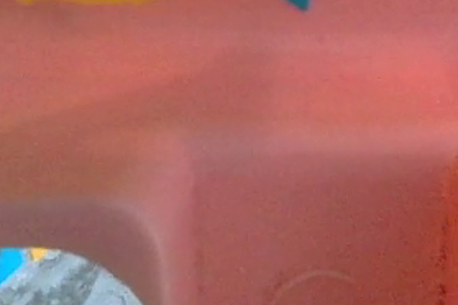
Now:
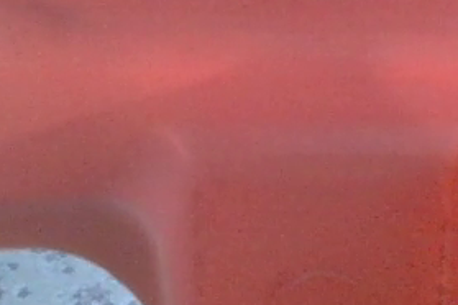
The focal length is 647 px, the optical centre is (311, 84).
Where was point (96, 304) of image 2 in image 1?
hidden
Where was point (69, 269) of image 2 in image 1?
hidden
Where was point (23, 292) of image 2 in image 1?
hidden
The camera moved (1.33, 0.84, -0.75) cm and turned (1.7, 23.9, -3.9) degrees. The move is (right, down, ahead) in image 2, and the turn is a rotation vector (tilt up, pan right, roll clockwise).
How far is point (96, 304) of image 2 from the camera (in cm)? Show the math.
In image 1: hidden, so can't triangulate
Estimated depth ~ 76.7 cm
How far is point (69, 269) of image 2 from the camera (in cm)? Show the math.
In image 1: hidden, so can't triangulate
Estimated depth ~ 76.7 cm
